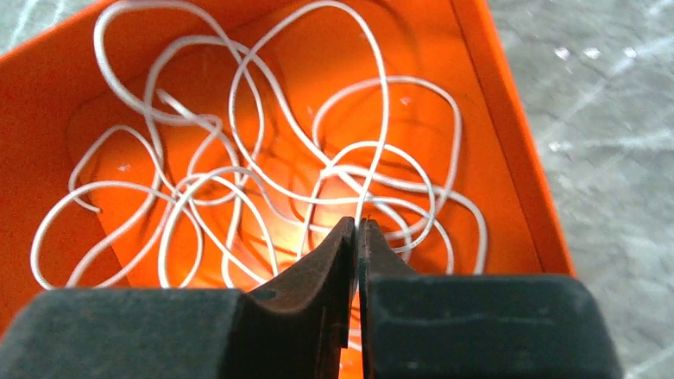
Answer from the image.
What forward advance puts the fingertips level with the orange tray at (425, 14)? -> That'd be 5.9 cm.
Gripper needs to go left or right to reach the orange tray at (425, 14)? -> Right, as far as I can tell.
